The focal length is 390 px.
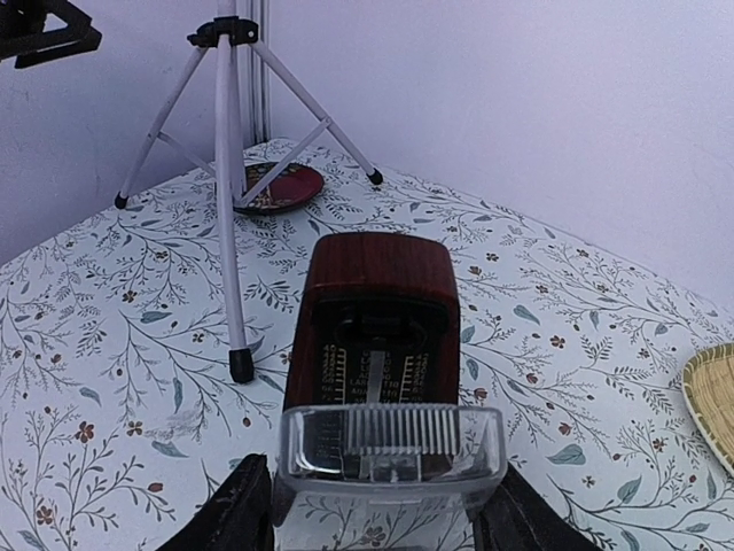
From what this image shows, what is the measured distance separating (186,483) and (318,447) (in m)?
0.22

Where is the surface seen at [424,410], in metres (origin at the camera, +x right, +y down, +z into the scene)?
(0.011, 0.026, 0.070)

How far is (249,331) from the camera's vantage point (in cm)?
33.8

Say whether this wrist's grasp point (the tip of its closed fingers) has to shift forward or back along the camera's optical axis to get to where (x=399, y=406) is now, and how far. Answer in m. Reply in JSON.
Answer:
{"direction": "back", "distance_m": 0.024}

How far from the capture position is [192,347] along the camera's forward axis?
1.038ft

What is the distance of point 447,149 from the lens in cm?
57.1

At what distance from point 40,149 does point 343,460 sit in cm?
63.9

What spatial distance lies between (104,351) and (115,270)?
0.431ft

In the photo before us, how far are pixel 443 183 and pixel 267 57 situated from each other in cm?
34.0

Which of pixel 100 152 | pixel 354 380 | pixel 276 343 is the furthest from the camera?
pixel 100 152

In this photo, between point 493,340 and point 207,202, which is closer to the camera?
point 493,340

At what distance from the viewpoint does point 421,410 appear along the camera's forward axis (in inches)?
2.73

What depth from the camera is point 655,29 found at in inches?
12.34

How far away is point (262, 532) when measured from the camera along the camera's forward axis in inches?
2.45

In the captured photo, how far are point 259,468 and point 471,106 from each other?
1.800 ft

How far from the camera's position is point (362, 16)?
20.93 inches

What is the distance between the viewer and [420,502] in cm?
7.2

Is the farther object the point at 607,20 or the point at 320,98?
the point at 320,98

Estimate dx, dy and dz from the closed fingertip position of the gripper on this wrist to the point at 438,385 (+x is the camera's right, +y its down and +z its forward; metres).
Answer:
(0.017, -0.024, 0.003)

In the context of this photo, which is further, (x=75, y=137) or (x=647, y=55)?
(x=75, y=137)

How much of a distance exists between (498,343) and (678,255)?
33.0cm

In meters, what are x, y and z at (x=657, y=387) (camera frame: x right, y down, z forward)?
(0.284, 0.112, 0.299)

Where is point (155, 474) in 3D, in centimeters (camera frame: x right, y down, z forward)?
(-14.9, 14.1, 22.0)

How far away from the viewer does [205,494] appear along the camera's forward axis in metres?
0.22

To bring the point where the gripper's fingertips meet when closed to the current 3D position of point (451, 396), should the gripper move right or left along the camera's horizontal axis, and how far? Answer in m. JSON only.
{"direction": "right", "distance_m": 0.021}

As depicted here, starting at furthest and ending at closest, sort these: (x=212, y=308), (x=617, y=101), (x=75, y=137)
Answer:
(x=75, y=137) → (x=617, y=101) → (x=212, y=308)

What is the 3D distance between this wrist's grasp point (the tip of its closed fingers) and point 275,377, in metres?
0.22
